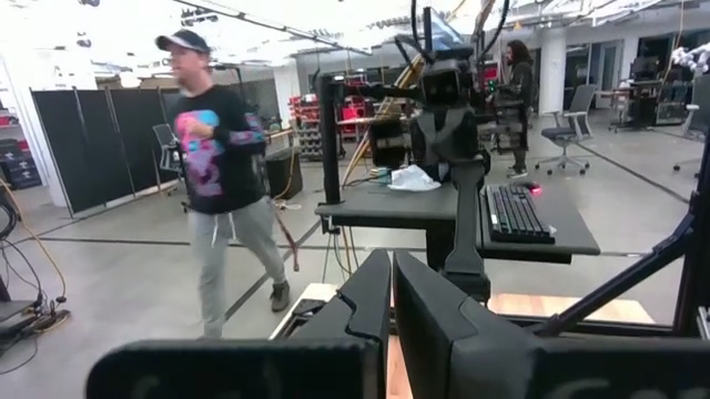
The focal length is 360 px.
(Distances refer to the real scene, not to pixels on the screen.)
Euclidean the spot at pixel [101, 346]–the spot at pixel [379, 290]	283.6 centimeters.
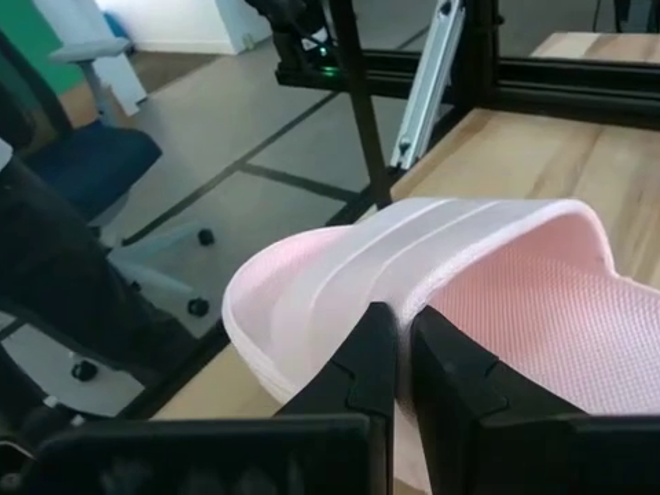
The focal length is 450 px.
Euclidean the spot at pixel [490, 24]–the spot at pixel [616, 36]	19.3 centimeters.
